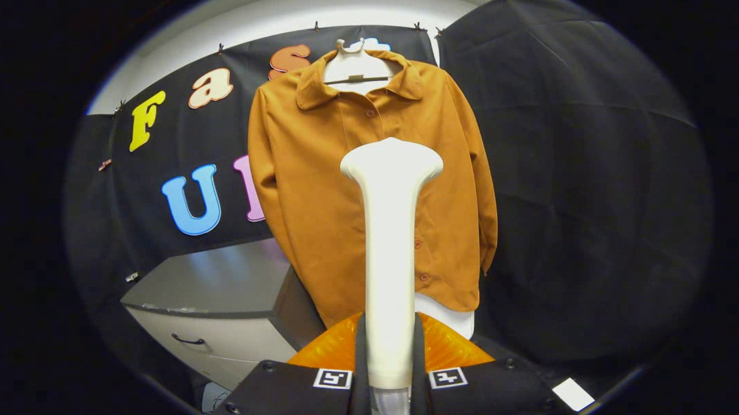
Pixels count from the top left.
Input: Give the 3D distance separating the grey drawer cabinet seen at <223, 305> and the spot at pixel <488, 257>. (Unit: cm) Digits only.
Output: 61.4
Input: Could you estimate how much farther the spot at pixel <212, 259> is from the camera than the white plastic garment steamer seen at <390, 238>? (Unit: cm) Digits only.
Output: 32.1
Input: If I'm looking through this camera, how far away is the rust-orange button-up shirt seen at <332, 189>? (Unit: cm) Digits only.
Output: 37.8
